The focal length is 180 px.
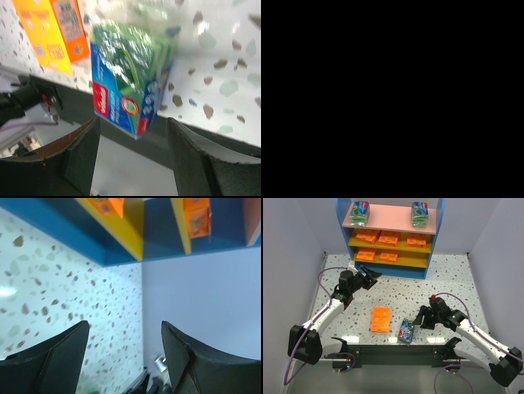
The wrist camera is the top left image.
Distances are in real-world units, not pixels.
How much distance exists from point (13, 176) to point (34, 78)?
0.502 meters

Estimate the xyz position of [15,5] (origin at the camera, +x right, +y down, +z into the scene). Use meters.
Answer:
(-0.176, -0.141, 0.272)

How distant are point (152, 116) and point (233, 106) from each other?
91mm

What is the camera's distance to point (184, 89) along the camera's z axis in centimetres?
21.8

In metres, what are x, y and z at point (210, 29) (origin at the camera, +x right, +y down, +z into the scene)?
(0.077, -0.065, 0.166)

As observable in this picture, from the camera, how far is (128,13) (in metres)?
0.212

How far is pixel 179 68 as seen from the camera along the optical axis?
207mm

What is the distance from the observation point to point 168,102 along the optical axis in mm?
243

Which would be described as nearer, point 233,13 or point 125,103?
point 233,13

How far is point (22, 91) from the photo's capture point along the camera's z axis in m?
0.459

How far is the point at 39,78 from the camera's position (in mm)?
471

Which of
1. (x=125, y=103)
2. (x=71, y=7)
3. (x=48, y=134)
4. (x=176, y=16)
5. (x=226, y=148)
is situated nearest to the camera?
(x=226, y=148)

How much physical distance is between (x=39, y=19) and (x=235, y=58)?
25.4cm

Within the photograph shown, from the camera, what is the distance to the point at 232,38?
0.159 meters

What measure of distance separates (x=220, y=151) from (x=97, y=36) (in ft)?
0.488

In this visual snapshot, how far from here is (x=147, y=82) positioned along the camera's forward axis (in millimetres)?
170

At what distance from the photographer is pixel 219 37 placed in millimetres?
165

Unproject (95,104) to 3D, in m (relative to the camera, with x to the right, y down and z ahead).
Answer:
(-0.048, 0.009, 0.243)

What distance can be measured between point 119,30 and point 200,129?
0.536ft

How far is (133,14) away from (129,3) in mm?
12

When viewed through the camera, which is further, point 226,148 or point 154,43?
point 154,43

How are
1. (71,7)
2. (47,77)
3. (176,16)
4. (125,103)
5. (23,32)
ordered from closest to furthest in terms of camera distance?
1. (176,16)
2. (125,103)
3. (71,7)
4. (23,32)
5. (47,77)
